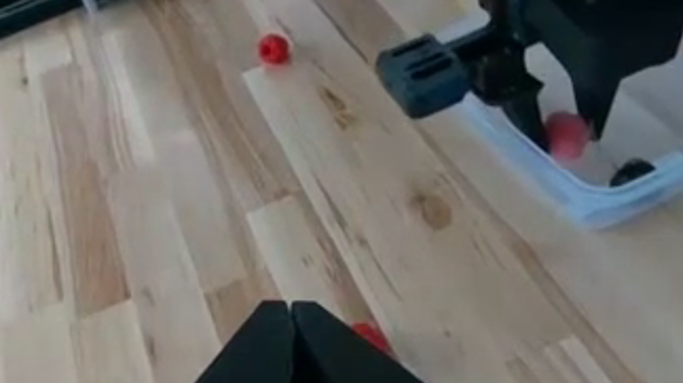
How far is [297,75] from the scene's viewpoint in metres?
0.55

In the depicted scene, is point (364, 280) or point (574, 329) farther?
point (364, 280)

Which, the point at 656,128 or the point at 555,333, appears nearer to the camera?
the point at 555,333

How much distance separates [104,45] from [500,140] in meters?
0.37

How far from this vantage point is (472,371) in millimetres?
367

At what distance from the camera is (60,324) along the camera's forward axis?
0.42m

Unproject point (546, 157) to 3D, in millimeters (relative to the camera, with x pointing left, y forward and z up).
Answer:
(-120, 434, 20)

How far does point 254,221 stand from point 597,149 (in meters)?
0.22

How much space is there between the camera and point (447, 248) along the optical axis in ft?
1.38

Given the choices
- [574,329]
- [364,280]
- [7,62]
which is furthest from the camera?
[7,62]

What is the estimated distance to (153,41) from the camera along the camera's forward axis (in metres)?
0.61

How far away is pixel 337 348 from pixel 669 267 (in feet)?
1.17

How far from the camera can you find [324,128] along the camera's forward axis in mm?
505

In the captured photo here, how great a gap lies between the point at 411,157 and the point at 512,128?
6.7 centimetres

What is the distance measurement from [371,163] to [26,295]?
0.25 metres

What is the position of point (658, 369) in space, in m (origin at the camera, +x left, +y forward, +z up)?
(-0.154, 0.359, -0.088)

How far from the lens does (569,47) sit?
352mm

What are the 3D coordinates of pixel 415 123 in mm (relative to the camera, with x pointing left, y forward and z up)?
(-49, 495, 47)

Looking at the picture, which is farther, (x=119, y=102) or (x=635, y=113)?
(x=119, y=102)

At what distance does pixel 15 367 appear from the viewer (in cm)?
39.9

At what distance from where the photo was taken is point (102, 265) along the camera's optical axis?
1.457 ft

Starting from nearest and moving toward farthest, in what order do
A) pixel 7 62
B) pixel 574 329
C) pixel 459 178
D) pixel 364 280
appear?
pixel 574 329
pixel 364 280
pixel 459 178
pixel 7 62

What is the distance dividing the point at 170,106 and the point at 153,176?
0.08 meters
